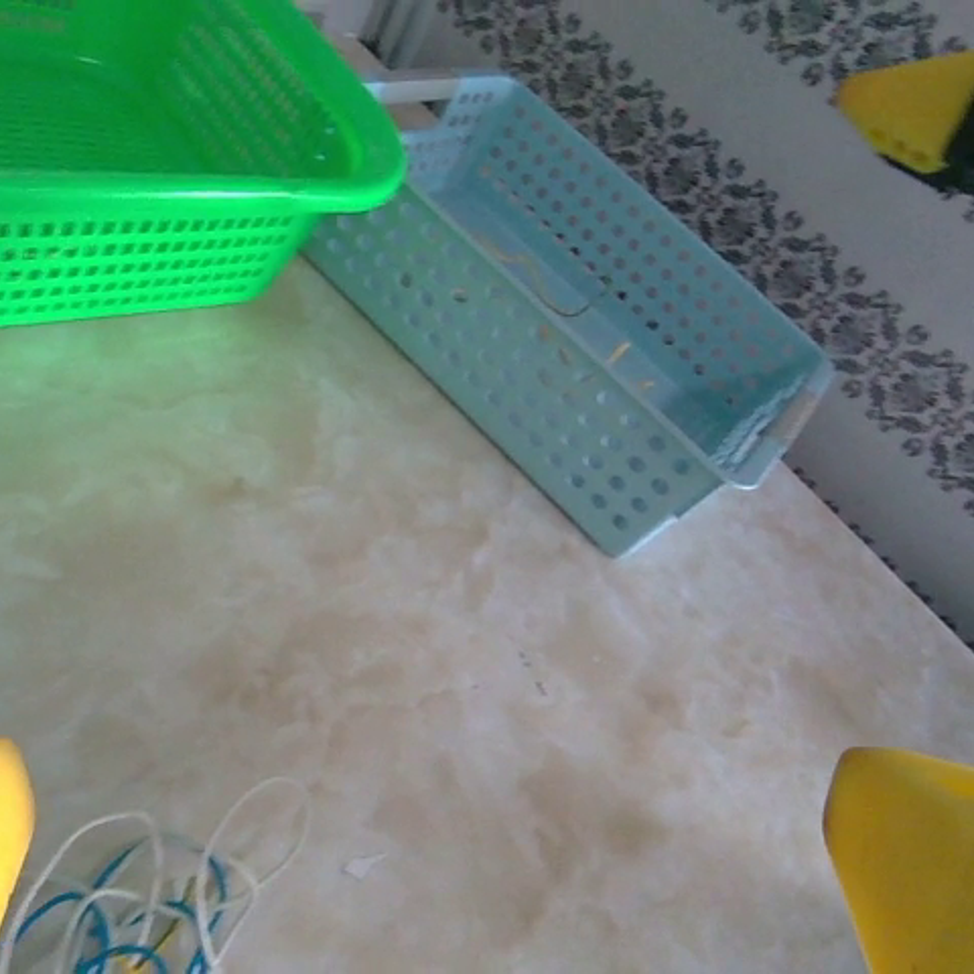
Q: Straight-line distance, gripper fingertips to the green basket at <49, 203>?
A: 8.8 inches
